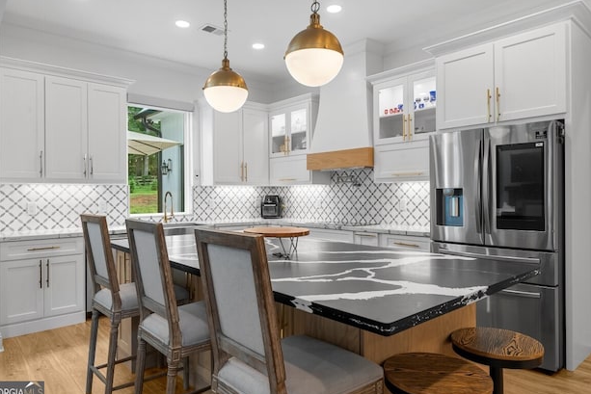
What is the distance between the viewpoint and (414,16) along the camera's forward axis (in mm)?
3887

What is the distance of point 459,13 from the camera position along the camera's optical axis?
151 inches

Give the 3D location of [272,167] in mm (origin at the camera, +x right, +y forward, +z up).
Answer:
(-318, 5656, 409)

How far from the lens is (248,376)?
1.39 metres

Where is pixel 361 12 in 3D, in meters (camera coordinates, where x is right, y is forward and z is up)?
(0.59, 3.74, 1.67)

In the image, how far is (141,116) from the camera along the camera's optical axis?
16.7ft

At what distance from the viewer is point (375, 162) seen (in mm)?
4336

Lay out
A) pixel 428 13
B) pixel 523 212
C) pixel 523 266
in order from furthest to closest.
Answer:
pixel 428 13, pixel 523 212, pixel 523 266

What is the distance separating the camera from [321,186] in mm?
5449

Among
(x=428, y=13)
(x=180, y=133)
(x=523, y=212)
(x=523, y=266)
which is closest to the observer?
(x=523, y=266)

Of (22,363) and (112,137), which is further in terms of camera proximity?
(112,137)

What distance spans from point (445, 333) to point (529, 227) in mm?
1442

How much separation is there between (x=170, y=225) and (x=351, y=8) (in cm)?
300

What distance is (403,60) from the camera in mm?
4458

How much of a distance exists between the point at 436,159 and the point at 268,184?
9.09ft

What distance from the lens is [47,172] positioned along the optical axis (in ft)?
12.8

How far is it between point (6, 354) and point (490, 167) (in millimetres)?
3910

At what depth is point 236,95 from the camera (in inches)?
110

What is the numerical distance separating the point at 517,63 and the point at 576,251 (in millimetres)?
1390

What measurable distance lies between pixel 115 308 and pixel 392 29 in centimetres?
358

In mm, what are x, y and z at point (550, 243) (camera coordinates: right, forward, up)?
(1704, 2783, -309)

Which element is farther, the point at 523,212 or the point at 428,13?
the point at 428,13
